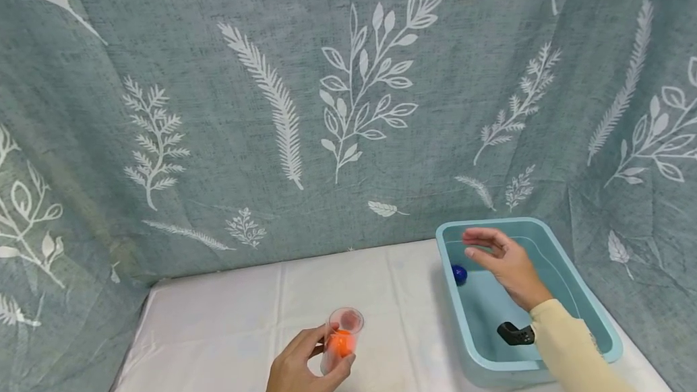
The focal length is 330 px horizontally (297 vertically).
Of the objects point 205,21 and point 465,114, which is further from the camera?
point 465,114

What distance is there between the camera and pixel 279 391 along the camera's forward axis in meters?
0.391

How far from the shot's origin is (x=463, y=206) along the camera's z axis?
0.787m

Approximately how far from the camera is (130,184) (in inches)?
23.78

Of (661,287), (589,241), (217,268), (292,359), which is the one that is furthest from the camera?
(217,268)

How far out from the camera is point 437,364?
610mm

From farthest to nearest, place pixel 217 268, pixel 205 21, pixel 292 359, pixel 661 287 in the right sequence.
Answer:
pixel 217 268 > pixel 661 287 > pixel 205 21 > pixel 292 359

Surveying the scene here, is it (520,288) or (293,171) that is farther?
(293,171)

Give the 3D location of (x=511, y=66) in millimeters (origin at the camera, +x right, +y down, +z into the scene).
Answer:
(275, -242, 550)

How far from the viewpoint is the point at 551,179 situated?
75.4cm

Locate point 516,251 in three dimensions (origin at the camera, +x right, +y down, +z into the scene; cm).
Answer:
(26.3, 9.7, 49.5)

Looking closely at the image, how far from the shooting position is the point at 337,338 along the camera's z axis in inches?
17.40

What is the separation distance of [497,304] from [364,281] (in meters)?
0.303

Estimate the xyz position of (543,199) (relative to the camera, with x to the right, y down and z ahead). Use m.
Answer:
(0.493, 0.009, 0.803)

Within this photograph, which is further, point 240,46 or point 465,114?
point 465,114

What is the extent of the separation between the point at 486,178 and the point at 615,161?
0.780 ft

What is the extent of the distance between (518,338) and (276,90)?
535 mm

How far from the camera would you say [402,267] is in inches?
31.68

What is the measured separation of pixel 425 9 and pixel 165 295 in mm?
826

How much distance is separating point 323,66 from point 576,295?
1.944ft

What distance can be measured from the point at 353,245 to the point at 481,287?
0.326m

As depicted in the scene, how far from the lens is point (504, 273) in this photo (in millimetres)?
472

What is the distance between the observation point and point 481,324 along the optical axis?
2.154ft
